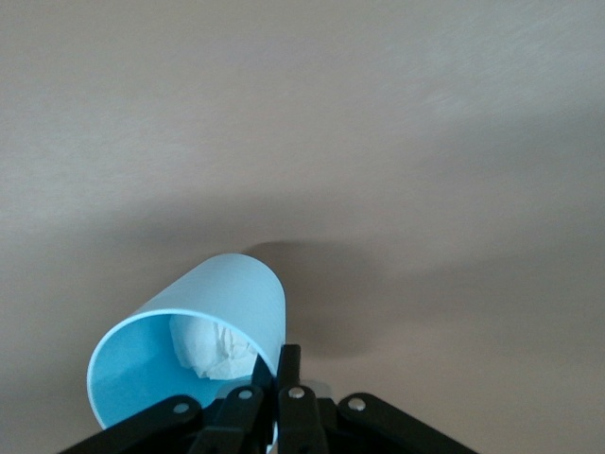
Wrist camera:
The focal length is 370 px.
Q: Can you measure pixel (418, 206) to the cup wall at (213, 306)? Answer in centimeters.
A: 12.9 centimeters
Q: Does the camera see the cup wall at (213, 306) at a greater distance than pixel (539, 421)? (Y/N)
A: N
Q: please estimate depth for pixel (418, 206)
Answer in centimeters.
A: 20.6 centimeters
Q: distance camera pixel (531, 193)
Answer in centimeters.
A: 19.9 centimeters
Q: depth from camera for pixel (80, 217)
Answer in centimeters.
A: 21.4 centimeters
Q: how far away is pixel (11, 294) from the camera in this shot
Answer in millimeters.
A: 227 millimeters
